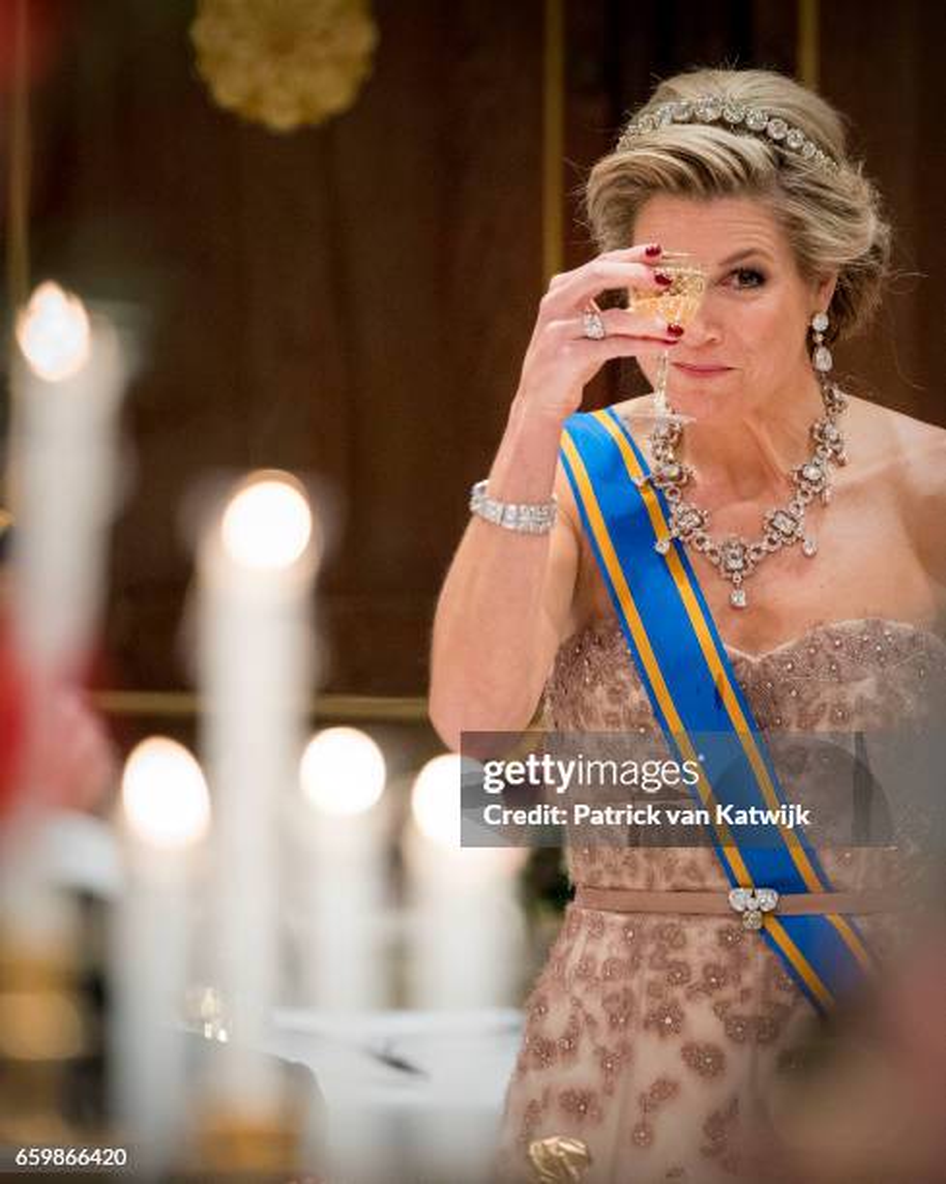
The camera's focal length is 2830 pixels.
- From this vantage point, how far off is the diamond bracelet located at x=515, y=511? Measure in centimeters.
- 207.1 centimeters
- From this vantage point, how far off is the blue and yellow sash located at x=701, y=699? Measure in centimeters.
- 217.0 centimeters
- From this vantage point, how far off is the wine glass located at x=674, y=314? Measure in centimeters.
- 211.5 centimeters
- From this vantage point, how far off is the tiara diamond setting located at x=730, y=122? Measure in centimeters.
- 214.3 centimeters
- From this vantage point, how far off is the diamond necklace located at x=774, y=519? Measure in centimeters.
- 221.0 centimeters
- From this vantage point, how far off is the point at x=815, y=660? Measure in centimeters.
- 217.2 centimeters
